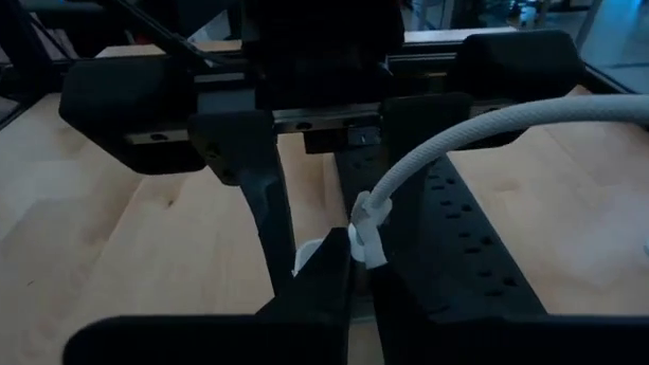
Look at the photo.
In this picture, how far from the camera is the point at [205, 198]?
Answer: 31.2 centimeters
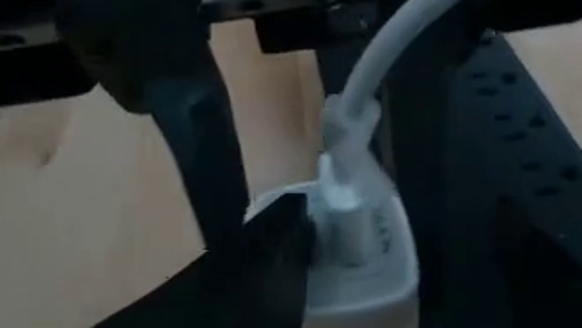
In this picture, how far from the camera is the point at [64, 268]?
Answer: 26.3 centimeters
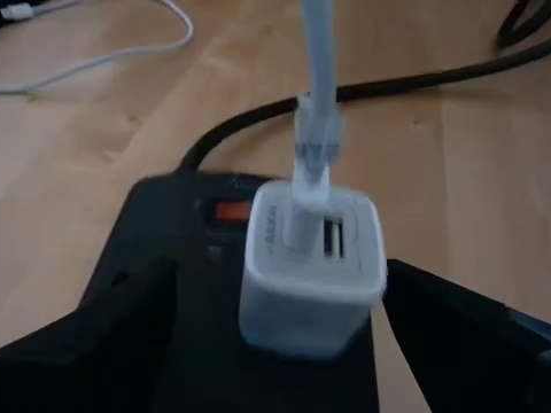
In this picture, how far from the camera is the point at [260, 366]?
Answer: 10.4 centimeters
